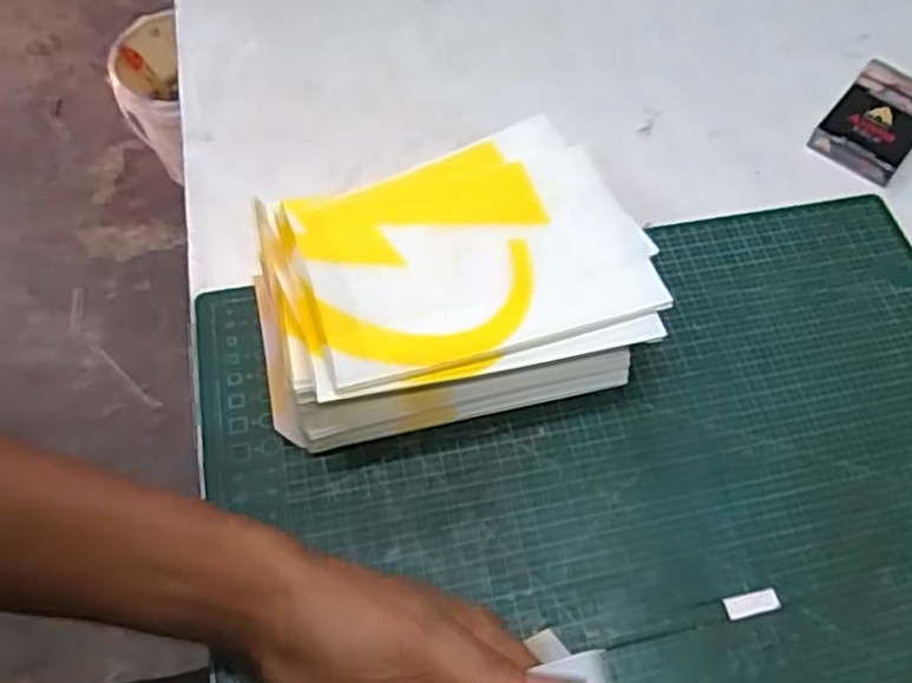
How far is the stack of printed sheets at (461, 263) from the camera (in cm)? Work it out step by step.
Edge pixels: (260, 328), (652, 241)
True span ≈ 22.2 cm
Apparent span = √((652 - 260)² + (328 - 241)²) = 402 px
Focal length ≈ 810 px
Depth = focal length · true span / apparent span = 810 · 22.2 / 402 = 44.7 cm
